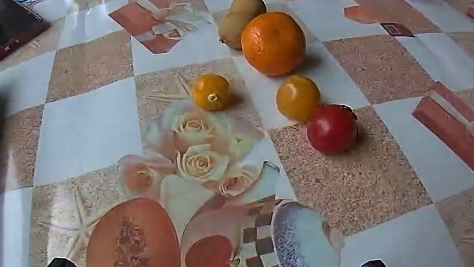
Prompt: After a horizontal flip of the image, would the phone sit on the right side of the red tomato at column 331, row 130?
Response: yes

Prompt: Adding atmospheric haze in post, where far objects fade toward gray, which of the red tomato at column 331, row 130 or the phone would keep more of its original color?
Response: the red tomato

Prompt: Subtracting the camera distance of the small yellow fruit at column 211, row 91 from that of the phone, is the result negative or positive?
Response: positive

Prompt: A caption banner slides in from one edge of the photo. From which edge, top or bottom, must it come to cover the red tomato at column 331, row 130 before the phone?
Response: bottom

Prompt: Would the small yellow fruit at column 211, row 91 have a smaller row number than the phone in an image array where row 0 is the top?
Response: no

Prompt: If the image were mirrored left-to-right, which side would the phone be on relative to the red tomato at column 331, row 130, right or left?
Response: right

